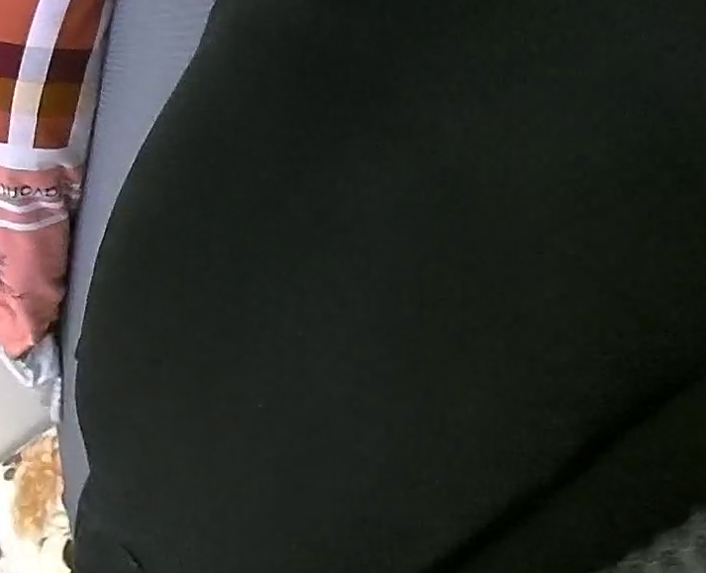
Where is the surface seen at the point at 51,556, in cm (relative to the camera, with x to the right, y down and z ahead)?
(-47.0, 40.1, 79.5)

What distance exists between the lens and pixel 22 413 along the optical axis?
1009 mm

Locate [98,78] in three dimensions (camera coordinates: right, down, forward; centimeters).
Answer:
(-19.0, -17.3, 43.2)

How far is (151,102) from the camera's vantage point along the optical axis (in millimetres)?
290

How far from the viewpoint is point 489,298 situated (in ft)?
0.305

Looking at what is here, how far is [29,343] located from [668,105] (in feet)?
2.453

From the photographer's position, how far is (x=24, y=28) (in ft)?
1.222

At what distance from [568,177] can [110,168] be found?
37.5 cm

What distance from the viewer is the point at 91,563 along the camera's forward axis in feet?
1.104

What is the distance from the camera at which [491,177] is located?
91 mm

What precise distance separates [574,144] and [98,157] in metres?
0.433

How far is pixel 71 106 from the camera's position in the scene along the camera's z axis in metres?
0.427

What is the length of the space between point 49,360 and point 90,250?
33.8 centimetres

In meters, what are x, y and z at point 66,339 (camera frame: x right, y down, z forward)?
(-0.352, 0.053, 0.697)

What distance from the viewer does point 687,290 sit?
0.068 m

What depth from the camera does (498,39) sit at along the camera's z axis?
8.7cm

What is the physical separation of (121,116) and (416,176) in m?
0.318
